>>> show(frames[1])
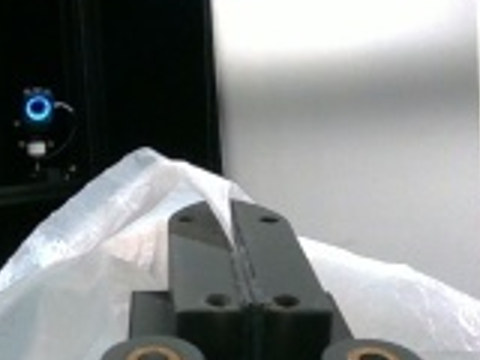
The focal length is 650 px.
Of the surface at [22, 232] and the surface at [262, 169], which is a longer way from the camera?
surface at [262, 169]
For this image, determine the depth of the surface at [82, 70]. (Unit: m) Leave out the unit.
1.57
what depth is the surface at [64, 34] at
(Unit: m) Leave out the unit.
1.58
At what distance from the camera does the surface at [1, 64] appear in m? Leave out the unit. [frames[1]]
1.45
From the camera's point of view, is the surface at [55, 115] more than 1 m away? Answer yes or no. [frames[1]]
Yes.
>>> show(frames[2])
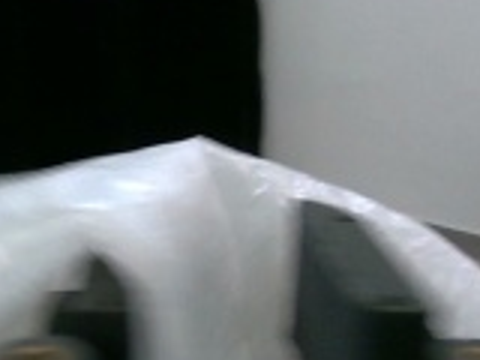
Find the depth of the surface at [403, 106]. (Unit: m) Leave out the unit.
1.86
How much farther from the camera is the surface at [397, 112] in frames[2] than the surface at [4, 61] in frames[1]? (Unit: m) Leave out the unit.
0.41
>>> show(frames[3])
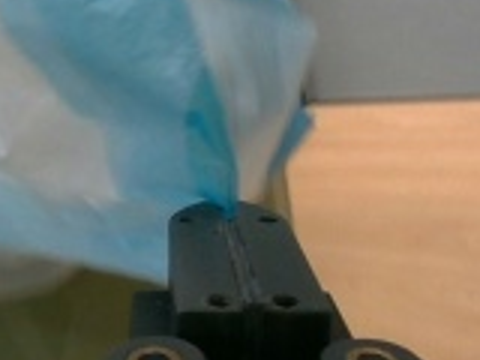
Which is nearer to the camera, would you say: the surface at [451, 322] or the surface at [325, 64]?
surface at [451, 322]
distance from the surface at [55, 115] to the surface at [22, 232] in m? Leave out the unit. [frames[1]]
0.29
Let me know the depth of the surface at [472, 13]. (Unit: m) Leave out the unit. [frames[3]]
1.83
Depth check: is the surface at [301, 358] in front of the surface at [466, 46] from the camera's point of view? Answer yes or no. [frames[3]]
Yes.
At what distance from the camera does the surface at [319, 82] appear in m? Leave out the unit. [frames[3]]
2.15
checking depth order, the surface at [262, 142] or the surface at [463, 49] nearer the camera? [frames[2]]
surface at [463, 49]
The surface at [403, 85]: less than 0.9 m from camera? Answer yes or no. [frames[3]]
No.
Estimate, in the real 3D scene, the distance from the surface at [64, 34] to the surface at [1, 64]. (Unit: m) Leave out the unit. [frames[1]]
0.20
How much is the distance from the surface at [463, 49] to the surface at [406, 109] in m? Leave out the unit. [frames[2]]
0.21
